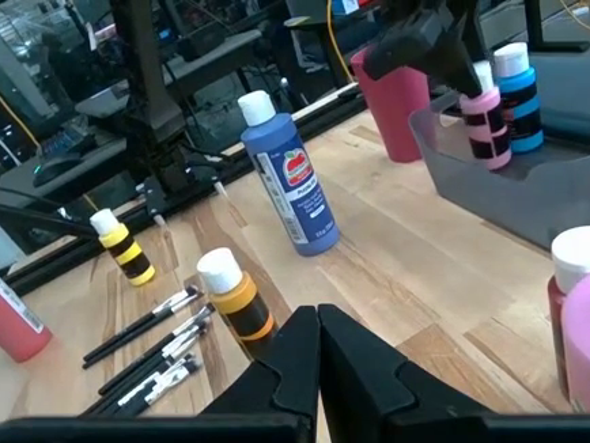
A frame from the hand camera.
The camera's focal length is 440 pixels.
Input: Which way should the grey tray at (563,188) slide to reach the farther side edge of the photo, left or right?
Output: Left
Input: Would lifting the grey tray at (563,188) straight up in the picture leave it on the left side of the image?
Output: No
